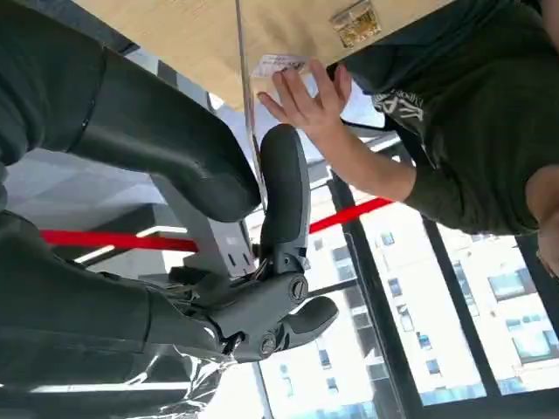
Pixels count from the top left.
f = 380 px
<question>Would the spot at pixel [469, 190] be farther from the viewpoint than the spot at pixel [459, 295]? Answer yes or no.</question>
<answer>no</answer>
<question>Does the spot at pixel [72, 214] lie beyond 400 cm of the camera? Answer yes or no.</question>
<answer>no</answer>
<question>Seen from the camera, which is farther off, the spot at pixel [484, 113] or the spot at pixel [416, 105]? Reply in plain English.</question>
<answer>Out of the spot at pixel [484, 113] and the spot at pixel [416, 105], the one further from the camera is the spot at pixel [416, 105].</answer>
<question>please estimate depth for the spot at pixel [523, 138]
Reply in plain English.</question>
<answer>The spot at pixel [523, 138] appears at a camera distance of 75.1 cm.</answer>
